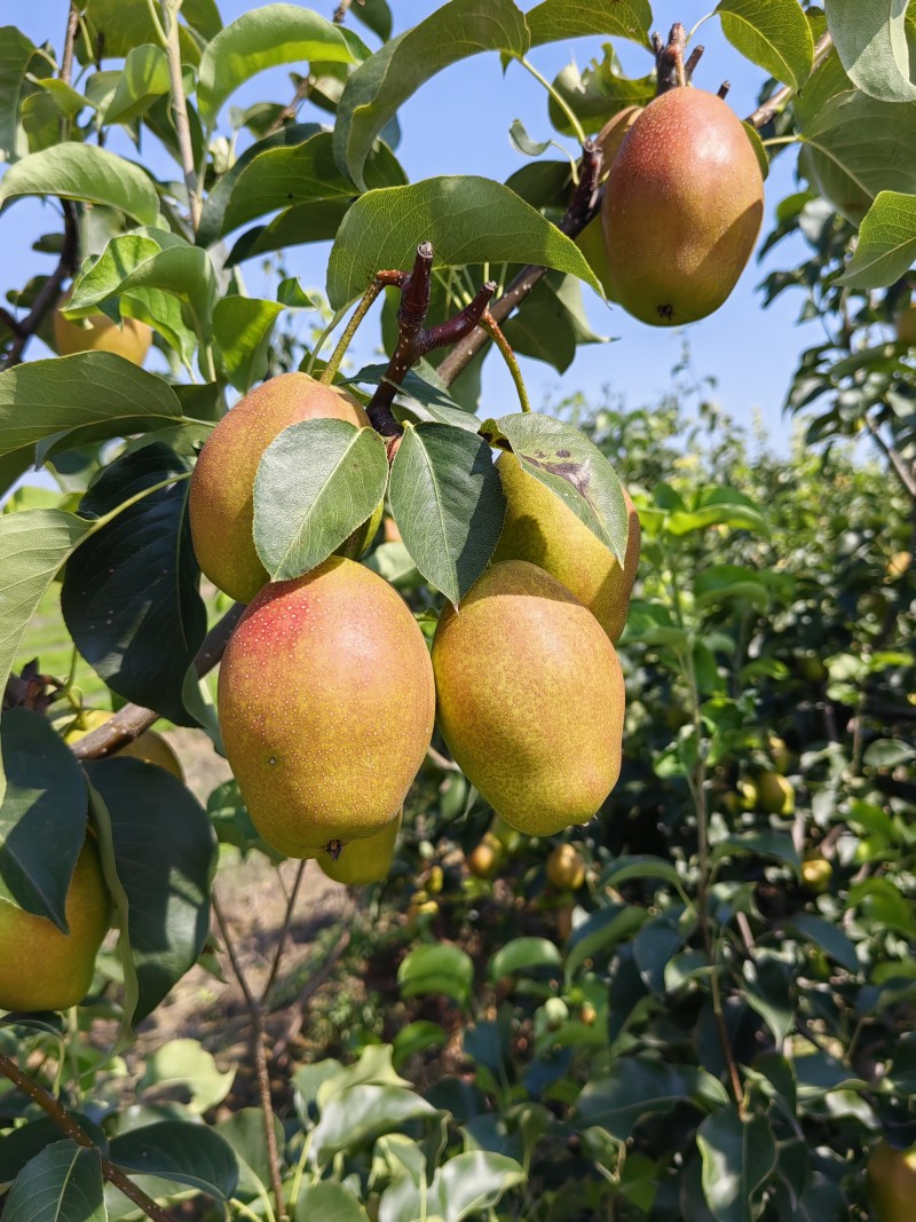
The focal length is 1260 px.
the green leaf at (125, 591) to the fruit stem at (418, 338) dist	16.2 centimetres
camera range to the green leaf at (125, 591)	46.9 centimetres
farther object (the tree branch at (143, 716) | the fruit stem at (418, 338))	The tree branch
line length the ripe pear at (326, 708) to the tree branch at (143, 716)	18.4 centimetres
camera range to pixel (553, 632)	37.0 centimetres
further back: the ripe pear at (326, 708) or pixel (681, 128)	Pixel (681, 128)
